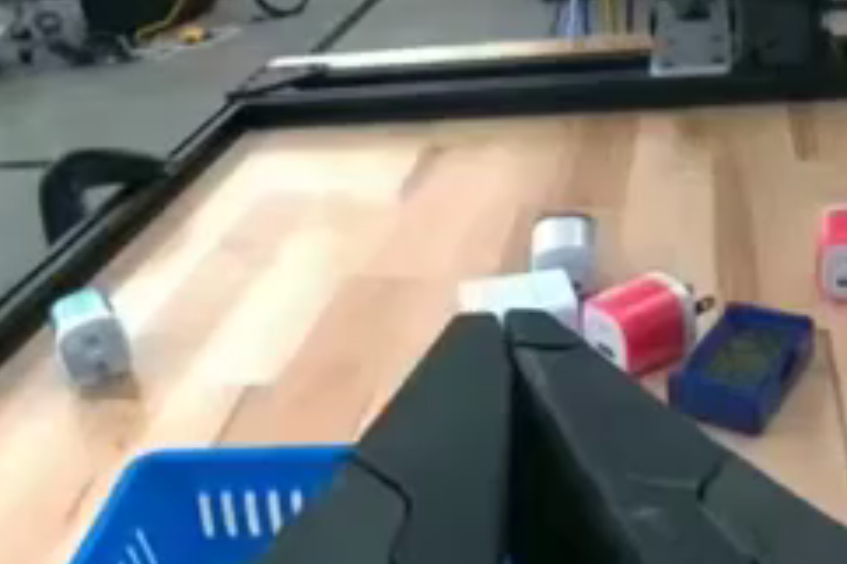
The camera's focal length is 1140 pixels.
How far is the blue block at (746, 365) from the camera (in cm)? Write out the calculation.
Physical span ≈ 3.6 cm
Opposite edges: (705, 338), (786, 392)
Span in pixels = √((786 - 705)² + (392 - 338)²) = 97 px
Depth = focal length · physical span / span in pixels = 1140 · 3.6 / 97 = 42.3 cm
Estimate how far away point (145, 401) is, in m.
0.48
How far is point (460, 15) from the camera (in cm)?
366.6
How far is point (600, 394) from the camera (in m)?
0.09
